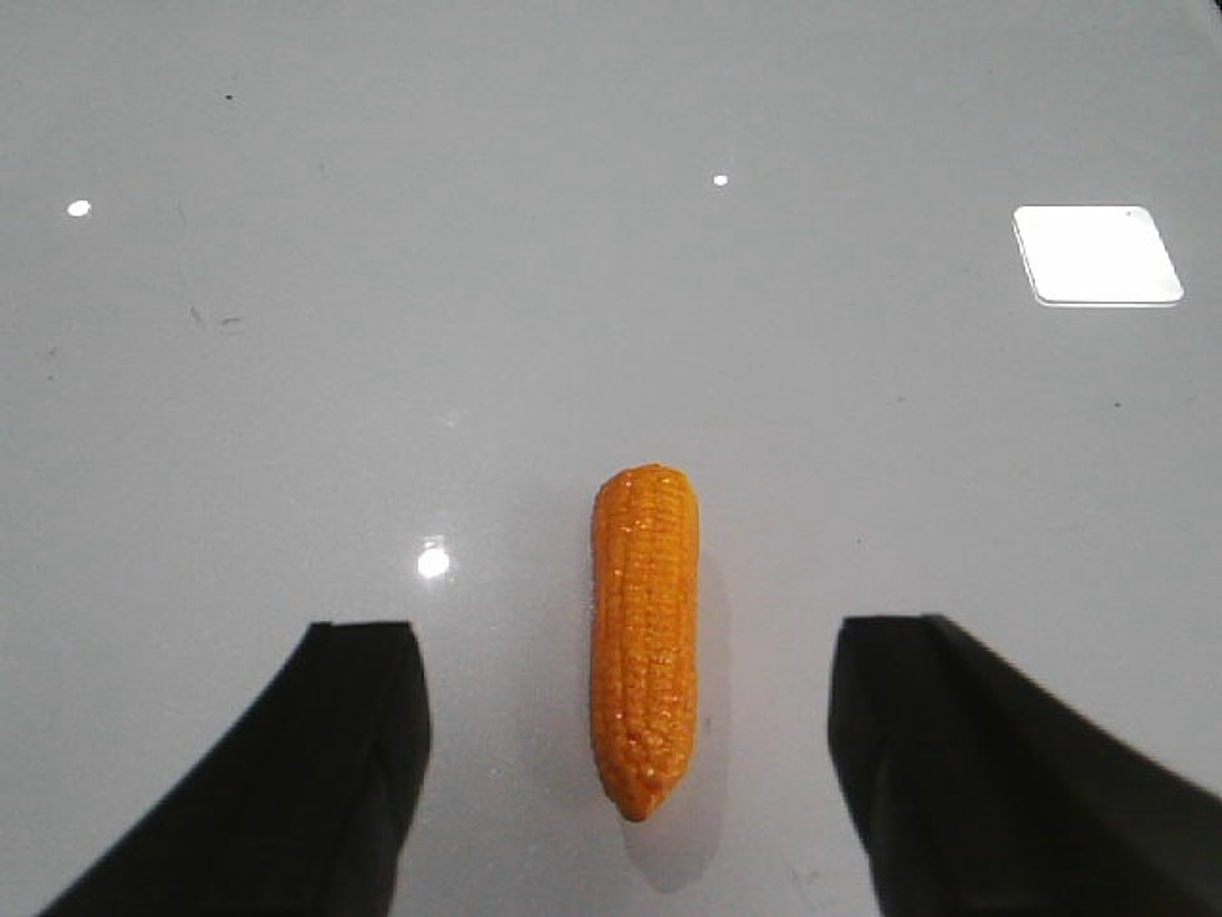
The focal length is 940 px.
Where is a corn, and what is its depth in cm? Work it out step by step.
Position in the image: (646, 516)
Edge pixels: (641, 818), (646, 467)
Size in the image = sqrt((646 - 641)^2 + (818 - 467)^2) = 351 px
Real size ≈ 13.1 cm
Depth = focal length * real size / size in the image = 940 * 13.1 / 351 = 35.1 cm
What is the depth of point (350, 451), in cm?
44.9
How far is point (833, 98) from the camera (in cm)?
60.9
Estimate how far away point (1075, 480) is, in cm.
42.0
